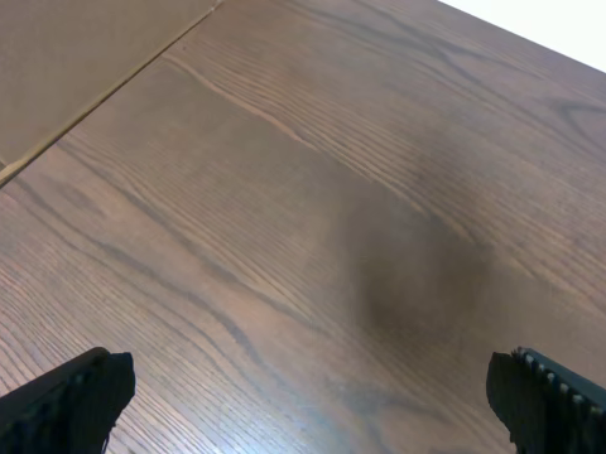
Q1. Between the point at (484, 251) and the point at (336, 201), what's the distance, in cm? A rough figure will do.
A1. 18cm

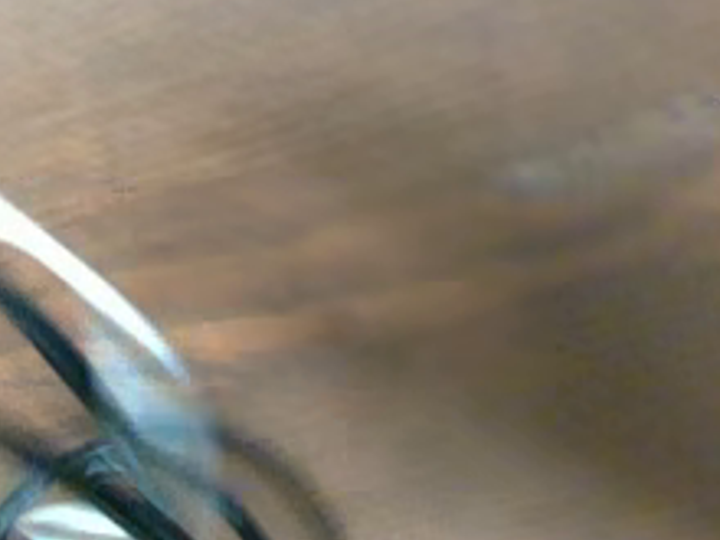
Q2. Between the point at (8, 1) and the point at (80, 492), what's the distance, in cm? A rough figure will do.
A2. 22cm

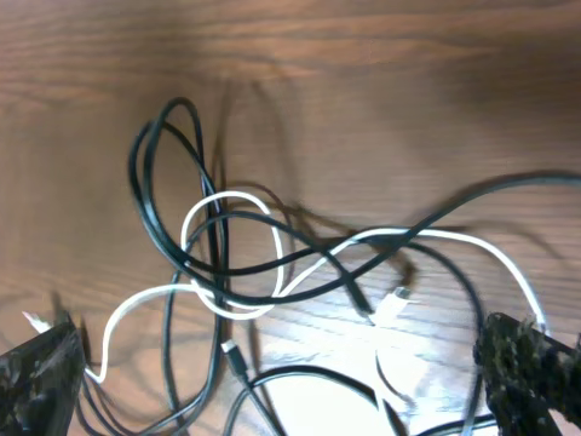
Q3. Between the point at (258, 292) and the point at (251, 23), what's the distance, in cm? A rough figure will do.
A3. 19cm

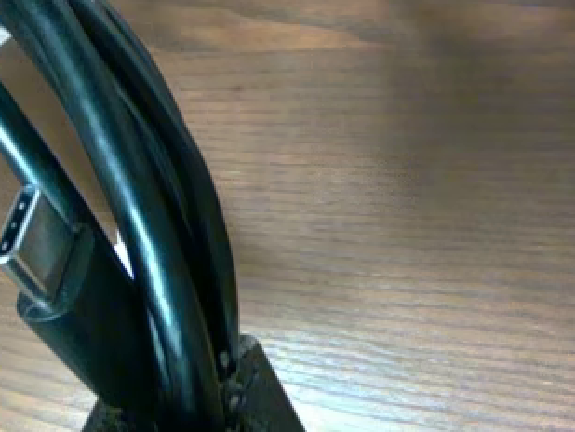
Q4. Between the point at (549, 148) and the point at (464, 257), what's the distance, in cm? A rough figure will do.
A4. 5cm

